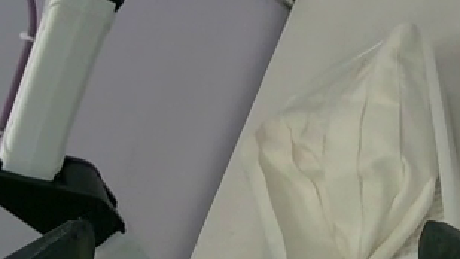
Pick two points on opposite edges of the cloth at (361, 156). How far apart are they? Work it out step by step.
Real size ≈ 23.7 cm
Endpoints: (251, 188), (431, 136)
Size in the image = √((431 − 251)² + (188 − 136)²) = 187 px
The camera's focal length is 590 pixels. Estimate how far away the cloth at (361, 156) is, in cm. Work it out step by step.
Distance = focal length × real size ÷ size in the image = 590 × 23.7 ÷ 187 = 74.8 cm
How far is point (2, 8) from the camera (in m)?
0.921
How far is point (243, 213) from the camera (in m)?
1.022
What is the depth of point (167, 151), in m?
1.096
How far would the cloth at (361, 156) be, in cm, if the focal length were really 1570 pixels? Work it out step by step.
Distance = focal length × real size ÷ size in the image = 1570 × 23.7 ÷ 187 = 199.0 cm
